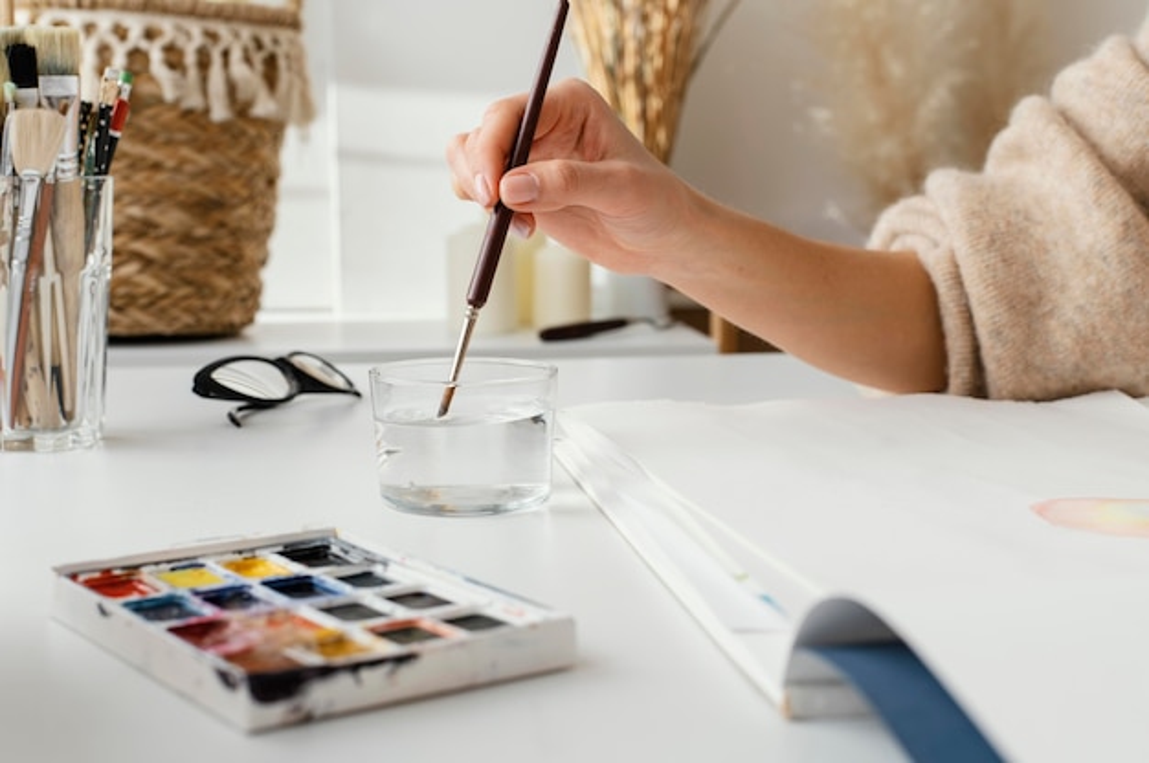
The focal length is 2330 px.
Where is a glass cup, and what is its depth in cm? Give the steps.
Pixel: (465, 437)
Edges: (375, 437), (553, 433)
Size in pixels = √((553 − 375)² + (437 − 433)²) = 178 px
Physical size ≈ 8.4 cm
Depth = focal length × physical size / size in pixels = 2330 × 8.4 / 178 = 110.0 cm
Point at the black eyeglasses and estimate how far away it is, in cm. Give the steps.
Pixel: (268, 380)
Edges: (191, 386), (345, 376)
Size in pixels = √((345 − 191)² + (386 − 376)²) = 154 px
Physical size ≈ 9.2 cm
Depth = focal length × physical size / size in pixels = 2330 × 9.2 / 154 = 139.2 cm
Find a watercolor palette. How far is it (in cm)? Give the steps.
Pixel: (305, 626)
Edges: (55, 611), (573, 644)
Size in pixels = √((573 − 55)² + (644 − 611)²) = 519 px
Physical size ≈ 20.0 cm
Depth = focal length × physical size / size in pixels = 2330 × 20.0 / 519 = 89.8 cm
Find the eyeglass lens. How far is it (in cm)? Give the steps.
Pixel: (254, 378)
Edges: (213, 371), (290, 387)
Size in pixels = √((290 − 213)² + (387 − 371)²) = 79 px
Physical size ≈ 4.7 cm
Depth = focal length × physical size / size in pixels = 2330 × 4.7 / 79 = 138.6 cm
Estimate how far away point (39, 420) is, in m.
1.239
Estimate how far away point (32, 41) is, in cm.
118.7
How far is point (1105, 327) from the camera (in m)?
1.346
